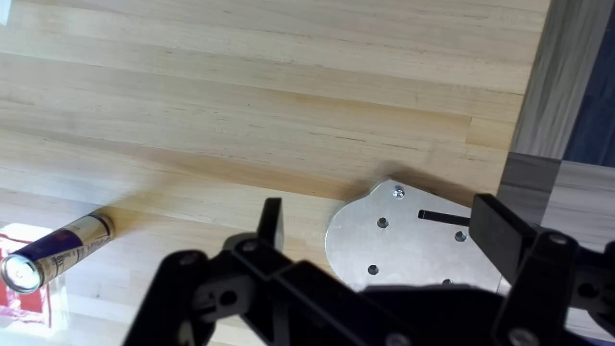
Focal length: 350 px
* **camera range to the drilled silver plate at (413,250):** 465 millimetres
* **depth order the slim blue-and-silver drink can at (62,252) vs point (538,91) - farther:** point (538,91)
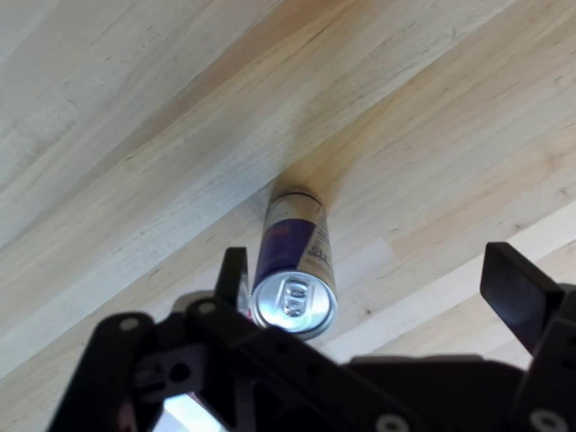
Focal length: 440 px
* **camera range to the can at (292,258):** 264 millimetres
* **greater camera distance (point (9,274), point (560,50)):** point (9,274)
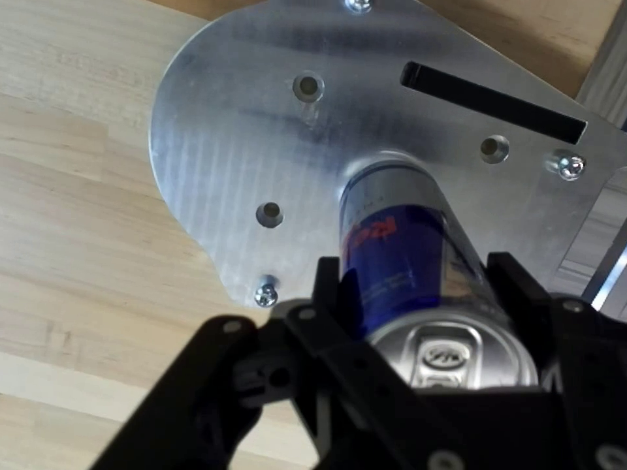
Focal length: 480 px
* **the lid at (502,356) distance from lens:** 122 millimetres
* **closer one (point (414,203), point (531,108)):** point (414,203)
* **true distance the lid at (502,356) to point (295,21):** 176 millimetres
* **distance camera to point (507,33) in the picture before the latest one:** 319 millimetres
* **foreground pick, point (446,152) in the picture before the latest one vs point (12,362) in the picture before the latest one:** point (446,152) in the picture before the latest one
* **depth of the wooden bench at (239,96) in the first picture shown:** 463 millimetres
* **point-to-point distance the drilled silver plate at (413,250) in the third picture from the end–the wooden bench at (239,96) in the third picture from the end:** 307 millimetres
